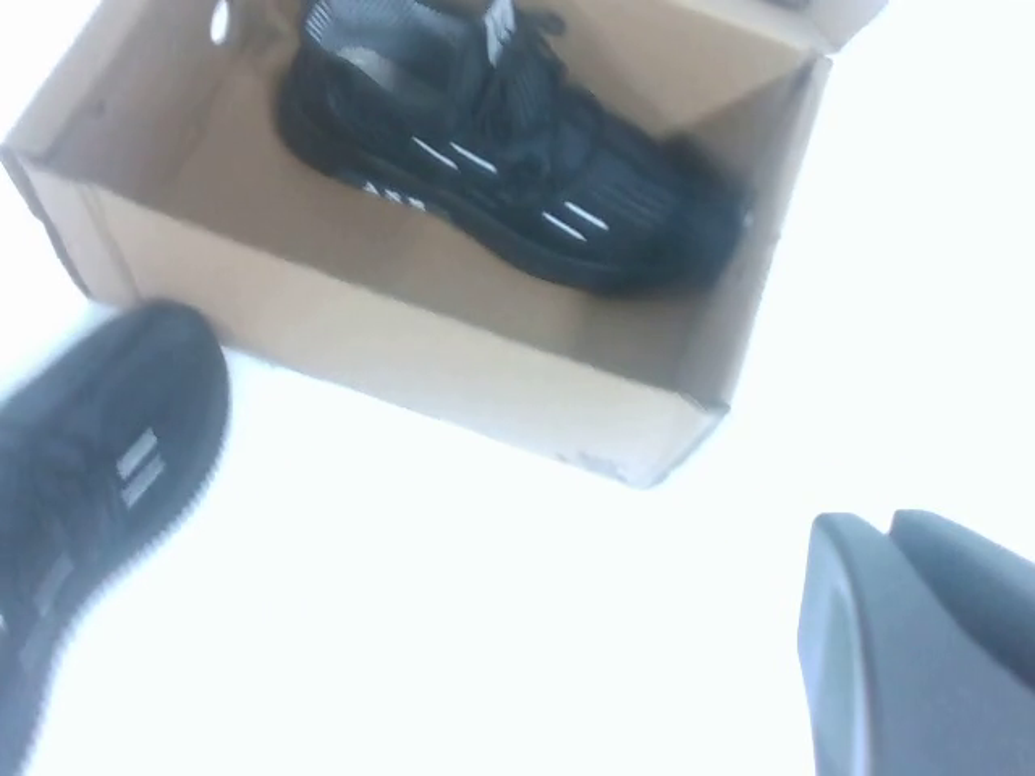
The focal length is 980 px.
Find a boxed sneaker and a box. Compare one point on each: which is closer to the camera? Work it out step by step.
Boxed sneaker: at (503, 152), depth ~ 50.4 cm
Box: at (469, 372), depth ~ 44.2 cm
Depths: 44.2 < 50.4
Closer to the camera: box
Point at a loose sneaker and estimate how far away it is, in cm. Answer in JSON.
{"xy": [97, 455], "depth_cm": 42.6}
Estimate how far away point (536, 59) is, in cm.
49.2
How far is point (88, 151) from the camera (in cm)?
45.4
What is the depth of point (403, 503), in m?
0.494
